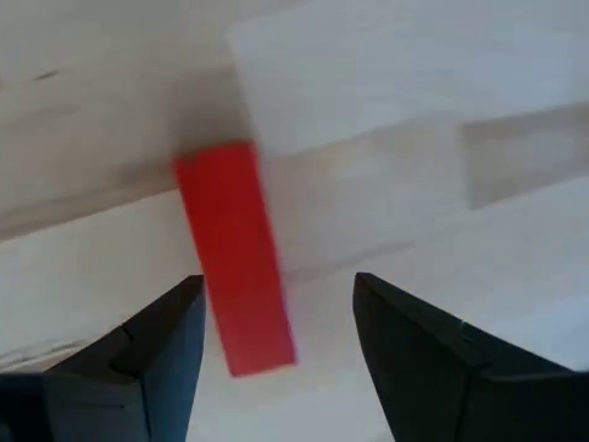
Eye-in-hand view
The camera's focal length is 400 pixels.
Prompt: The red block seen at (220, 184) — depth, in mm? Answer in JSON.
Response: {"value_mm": 120}

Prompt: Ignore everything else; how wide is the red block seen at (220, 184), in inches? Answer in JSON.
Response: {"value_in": 1}

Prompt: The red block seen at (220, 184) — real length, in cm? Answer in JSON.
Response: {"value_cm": 8}

